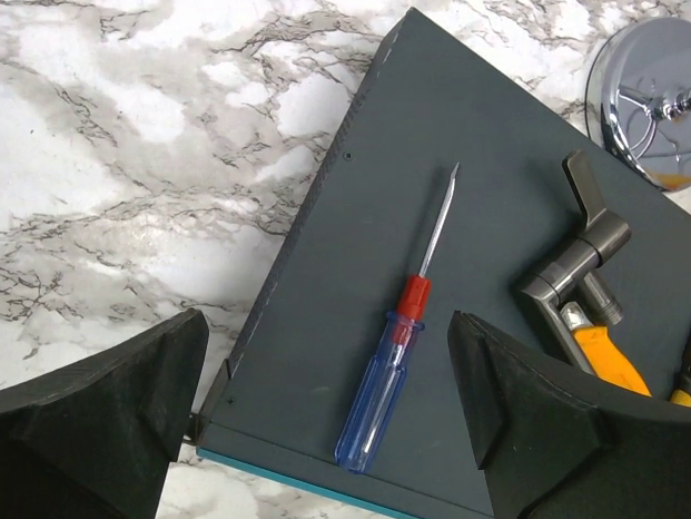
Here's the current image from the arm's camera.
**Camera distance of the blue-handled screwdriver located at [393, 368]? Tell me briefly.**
Depth: 25.2 centimetres.

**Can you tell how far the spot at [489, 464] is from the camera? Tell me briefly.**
Maybe 11.2 centimetres.

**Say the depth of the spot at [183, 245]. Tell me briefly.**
27.2 centimetres or so.

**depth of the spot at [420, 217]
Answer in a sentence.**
It's roughly 27.1 centimetres from the lens.

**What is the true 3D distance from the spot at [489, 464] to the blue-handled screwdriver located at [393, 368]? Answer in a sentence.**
My estimate is 14.0 centimetres.

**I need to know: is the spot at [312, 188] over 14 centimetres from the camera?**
yes

